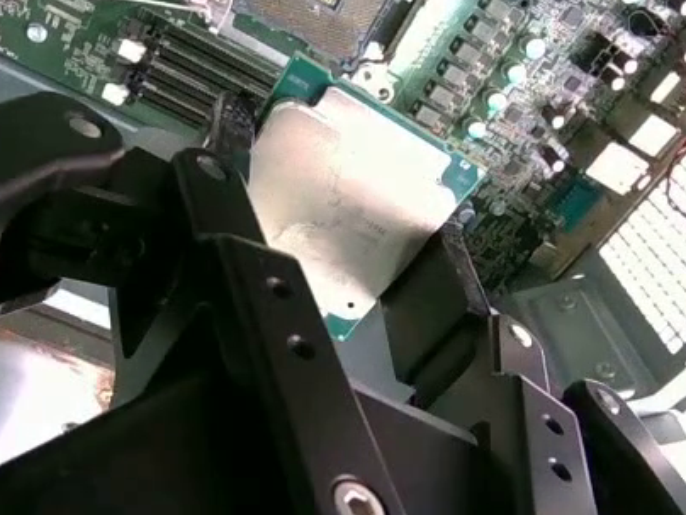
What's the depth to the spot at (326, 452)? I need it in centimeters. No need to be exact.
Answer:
7 cm
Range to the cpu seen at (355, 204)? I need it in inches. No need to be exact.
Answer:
6 in
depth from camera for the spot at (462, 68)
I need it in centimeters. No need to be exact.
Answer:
31 cm
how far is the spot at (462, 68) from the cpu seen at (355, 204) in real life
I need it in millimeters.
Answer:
184 mm
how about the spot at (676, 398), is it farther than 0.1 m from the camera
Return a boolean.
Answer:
true
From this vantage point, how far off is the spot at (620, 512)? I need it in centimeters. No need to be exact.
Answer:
11 cm
